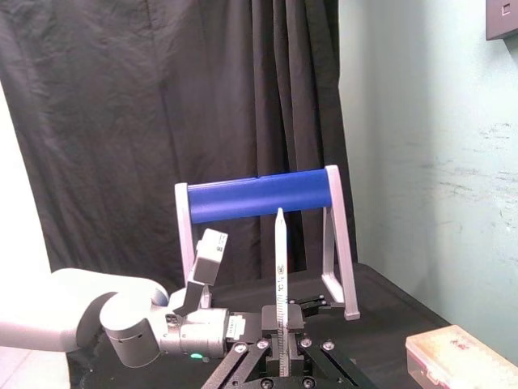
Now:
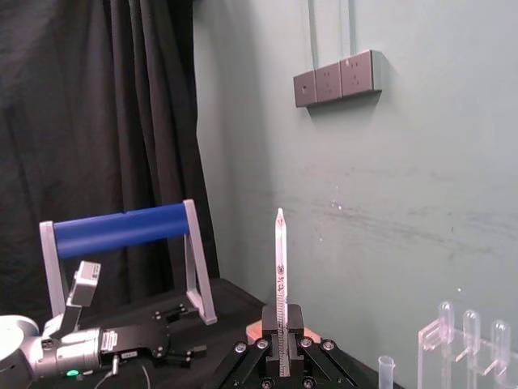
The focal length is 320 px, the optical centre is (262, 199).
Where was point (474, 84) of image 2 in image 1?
out of view
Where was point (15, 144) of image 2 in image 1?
[167, 115]
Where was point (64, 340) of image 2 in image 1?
[188, 318]
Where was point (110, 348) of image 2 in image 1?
[236, 337]
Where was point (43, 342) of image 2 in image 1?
[167, 316]
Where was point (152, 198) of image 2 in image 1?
[287, 166]
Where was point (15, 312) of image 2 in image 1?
[166, 268]
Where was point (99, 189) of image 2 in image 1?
[235, 157]
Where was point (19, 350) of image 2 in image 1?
[146, 320]
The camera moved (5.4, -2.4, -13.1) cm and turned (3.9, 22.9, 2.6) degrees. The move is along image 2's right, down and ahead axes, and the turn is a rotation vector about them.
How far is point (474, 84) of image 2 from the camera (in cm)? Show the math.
In image 1: out of view, so can't triangulate
Estimated depth ≈ 57.3 cm
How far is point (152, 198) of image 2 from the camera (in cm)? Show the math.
In image 1: (287, 166)
Lens distortion: small
With the camera's turn undone = (287, 166) rotated by (-3.9, -22.9, -2.6) degrees = (154, 189)
Parallax in y = 189 - 198 = -9 px, too small to triangulate
Estimated depth ≈ 118.1 cm
